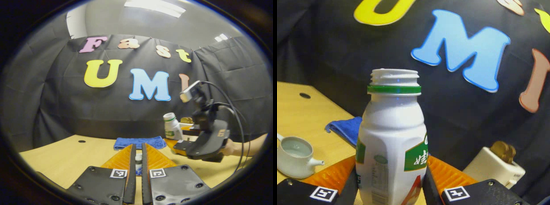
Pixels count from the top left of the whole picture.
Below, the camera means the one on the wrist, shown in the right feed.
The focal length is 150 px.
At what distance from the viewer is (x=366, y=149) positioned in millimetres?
88

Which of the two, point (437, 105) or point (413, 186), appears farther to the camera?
point (437, 105)

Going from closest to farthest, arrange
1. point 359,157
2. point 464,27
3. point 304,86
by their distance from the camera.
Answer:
point 359,157 < point 464,27 < point 304,86

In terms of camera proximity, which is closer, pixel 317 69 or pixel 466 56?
pixel 466 56

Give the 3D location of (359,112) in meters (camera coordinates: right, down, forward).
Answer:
(-0.223, 0.049, 0.556)

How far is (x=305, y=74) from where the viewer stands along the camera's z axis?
0.560m

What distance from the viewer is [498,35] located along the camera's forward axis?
17.77 inches

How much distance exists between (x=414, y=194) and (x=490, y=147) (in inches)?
19.85

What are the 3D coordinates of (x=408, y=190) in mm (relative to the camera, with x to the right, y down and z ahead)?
(0, 81, 94)

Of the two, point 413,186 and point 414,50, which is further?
point 414,50

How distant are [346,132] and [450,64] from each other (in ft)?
1.411

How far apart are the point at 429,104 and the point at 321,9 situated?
809 mm

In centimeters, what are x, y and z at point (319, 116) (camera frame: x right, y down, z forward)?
(-32.8, 6.4, 42.1)

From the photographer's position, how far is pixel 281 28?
0.431 metres

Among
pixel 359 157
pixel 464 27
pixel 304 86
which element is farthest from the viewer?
pixel 304 86

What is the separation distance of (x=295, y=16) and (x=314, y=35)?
9.43 inches

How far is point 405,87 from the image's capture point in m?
0.089

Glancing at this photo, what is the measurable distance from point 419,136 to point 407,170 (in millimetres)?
29

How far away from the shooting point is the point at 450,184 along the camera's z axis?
87mm

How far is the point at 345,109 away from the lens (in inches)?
22.49

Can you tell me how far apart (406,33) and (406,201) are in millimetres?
570

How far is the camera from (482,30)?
458mm

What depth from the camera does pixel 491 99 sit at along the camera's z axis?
1.544ft
